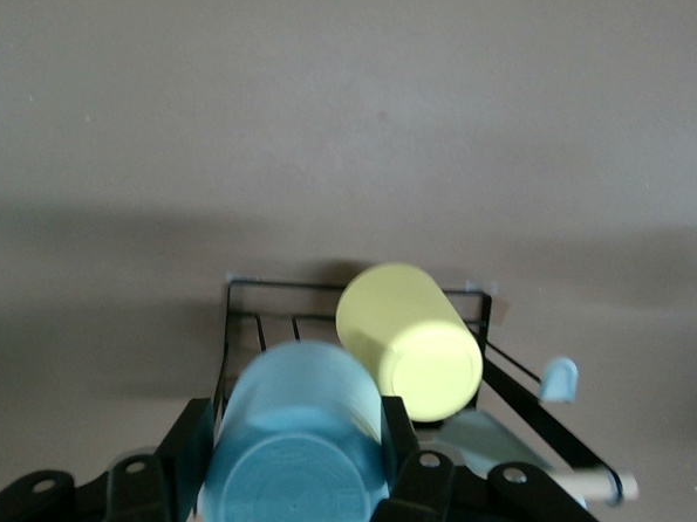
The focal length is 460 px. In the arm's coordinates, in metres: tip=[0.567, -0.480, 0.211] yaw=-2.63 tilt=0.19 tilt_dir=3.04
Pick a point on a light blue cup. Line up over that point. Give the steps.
Light blue cup: at (296, 433)
Spot straight below the gripper: (297, 417)
Error right in the picture ≈ -0.003 m
Error up in the picture ≈ 0.019 m (measured parallel to the ground, though from here the point appears below the landing spot)
Picture right, in the arm's axes = (cos(yaw), sin(yaw)) = (cos(-2.63), sin(-2.63)) = (-0.872, -0.490)
Picture up, in the arm's axes = (-sin(yaw), cos(yaw)) = (0.490, -0.872)
Move = error right · picture right + error up · picture up = -0.003 · (-0.872, -0.490) + 0.019 · (0.490, -0.872) = (0.012, -0.015) m
New position = tip + move = (0.567, -0.480) + (0.012, -0.015) = (0.579, -0.495) m
Distance to move = √(0.012² + (-0.015)²) = 0.019 m
Lined up already (within 0.02 m)? 0.019 < 0.02, so yes
